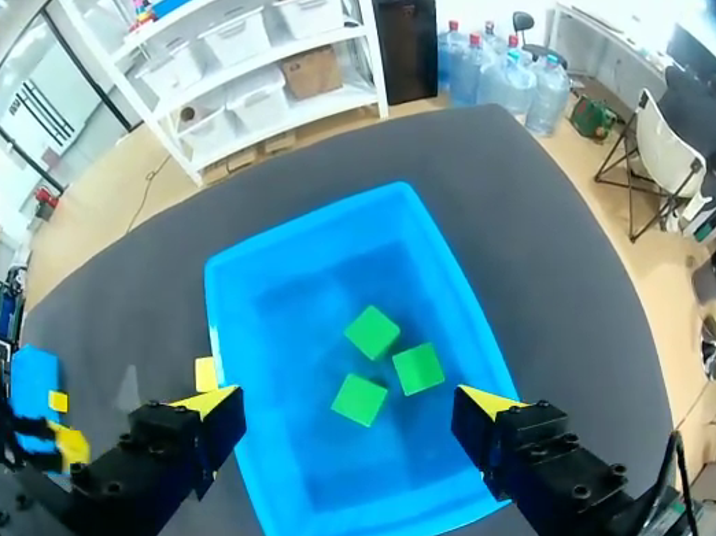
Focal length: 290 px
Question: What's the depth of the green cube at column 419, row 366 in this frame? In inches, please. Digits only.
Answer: 7.4

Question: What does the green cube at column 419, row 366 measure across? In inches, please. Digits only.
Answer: 1.1

